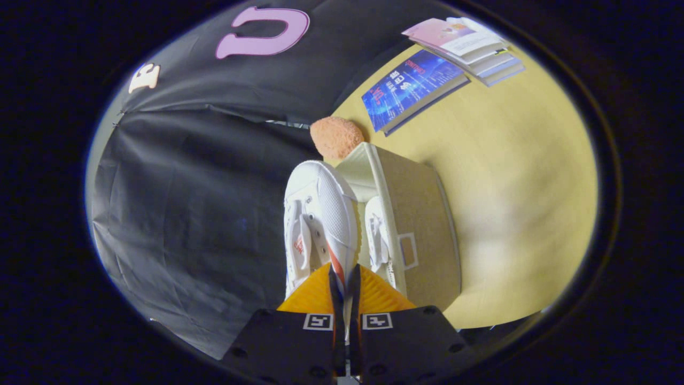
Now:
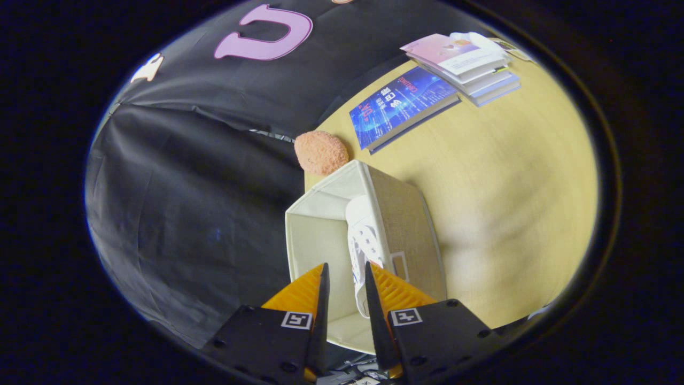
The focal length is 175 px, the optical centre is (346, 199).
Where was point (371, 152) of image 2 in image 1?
[385, 134]
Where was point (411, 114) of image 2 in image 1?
[422, 95]
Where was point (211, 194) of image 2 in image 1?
[233, 186]
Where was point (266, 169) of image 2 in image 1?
[287, 157]
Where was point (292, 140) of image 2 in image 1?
[309, 127]
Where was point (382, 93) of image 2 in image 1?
[392, 76]
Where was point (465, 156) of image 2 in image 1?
[478, 135]
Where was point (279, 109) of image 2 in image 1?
[292, 99]
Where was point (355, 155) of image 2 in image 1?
[371, 138]
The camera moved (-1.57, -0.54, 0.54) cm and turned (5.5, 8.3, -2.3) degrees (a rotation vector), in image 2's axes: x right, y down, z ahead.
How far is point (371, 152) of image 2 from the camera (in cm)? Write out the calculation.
Same point in image 1: (385, 134)
Lens distortion: too large to triangulate
Estimated depth ≈ 41.5 cm
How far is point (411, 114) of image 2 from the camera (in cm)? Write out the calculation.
Same point in image 1: (422, 95)
Lens distortion: too large to triangulate
Estimated depth ≈ 30.1 cm
